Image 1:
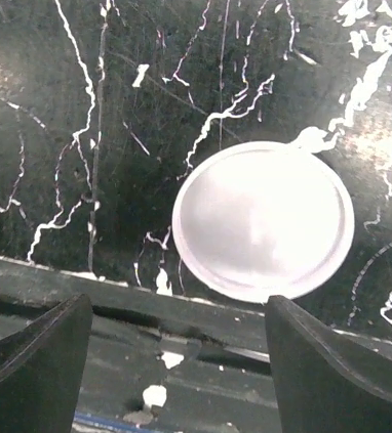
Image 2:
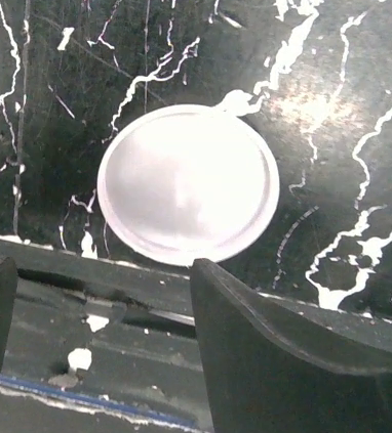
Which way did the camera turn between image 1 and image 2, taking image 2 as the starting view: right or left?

Left.

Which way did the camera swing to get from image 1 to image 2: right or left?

Right.

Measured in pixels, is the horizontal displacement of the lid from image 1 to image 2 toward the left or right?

Left.

